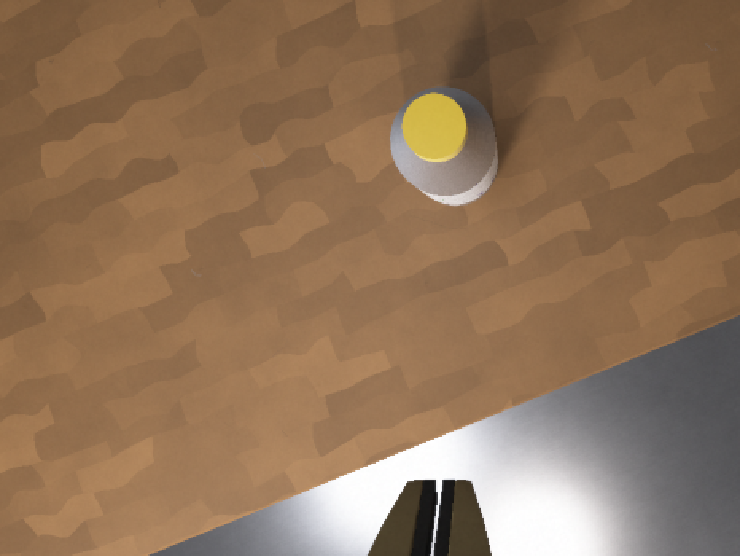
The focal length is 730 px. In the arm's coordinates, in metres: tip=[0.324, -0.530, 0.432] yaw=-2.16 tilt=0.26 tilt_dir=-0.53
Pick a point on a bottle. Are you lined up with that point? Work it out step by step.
Bottle: at (443, 144)
Spot straight below the gripper: (491, 311)
Offset right in the image ≈ -0.018 m
Offset up in the image ≈ 0.090 m
Image right, in the arm's axes = (cos(yaw), sin(yaw)) = (cos(-2.16), sin(-2.16)) = (-0.556, -0.831)
Image up, in the arm's axes = (-sin(yaw), cos(yaw)) = (0.831, -0.556)
Move = offset right × image right + offset up × image up = -0.018 × (-0.556, -0.831) + 0.090 × (0.831, -0.556) = (0.085, -0.035) m
New position = tip + move = (0.324, -0.530) + (0.085, -0.035) = (0.409, -0.565) m
Distance to move = √(0.085² + (-0.035)²) = 0.092 m
Lined up (within 0.02 m)? 0.092 ≥ 0.02, so no
